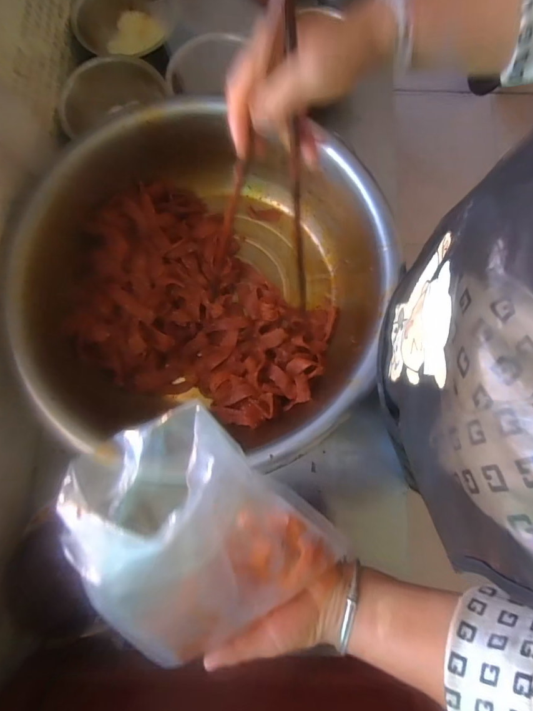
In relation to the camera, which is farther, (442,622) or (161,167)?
(161,167)

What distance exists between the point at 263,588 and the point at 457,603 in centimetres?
16.5

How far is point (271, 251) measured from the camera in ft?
2.431

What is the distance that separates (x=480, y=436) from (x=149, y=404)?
23.69 inches

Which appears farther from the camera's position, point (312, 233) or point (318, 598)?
point (312, 233)

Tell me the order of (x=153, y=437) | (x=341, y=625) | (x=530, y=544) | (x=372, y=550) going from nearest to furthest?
(x=530, y=544), (x=153, y=437), (x=341, y=625), (x=372, y=550)

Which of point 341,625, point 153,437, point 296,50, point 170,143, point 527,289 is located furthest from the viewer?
point 170,143

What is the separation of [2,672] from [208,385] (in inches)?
17.75

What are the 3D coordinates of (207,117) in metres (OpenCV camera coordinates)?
(-0.093, -0.380, 0.610)

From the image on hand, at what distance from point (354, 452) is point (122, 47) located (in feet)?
3.166

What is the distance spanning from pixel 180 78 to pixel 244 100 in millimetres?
568

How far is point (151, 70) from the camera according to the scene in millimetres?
710

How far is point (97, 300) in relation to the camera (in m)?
0.688

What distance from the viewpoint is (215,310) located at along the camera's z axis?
2.274 feet

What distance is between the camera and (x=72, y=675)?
64.3cm

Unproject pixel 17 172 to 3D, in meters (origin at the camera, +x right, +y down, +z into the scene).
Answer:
(-0.366, -0.276, 0.608)

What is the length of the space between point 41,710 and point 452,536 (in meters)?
0.580

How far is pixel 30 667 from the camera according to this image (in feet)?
2.148

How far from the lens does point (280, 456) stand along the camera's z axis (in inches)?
21.48

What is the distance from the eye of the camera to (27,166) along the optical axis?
62.3 cm

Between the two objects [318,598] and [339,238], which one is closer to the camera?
[318,598]

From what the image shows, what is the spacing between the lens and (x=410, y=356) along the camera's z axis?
29.8 centimetres

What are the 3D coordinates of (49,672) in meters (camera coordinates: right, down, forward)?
(-0.289, 0.422, 0.648)
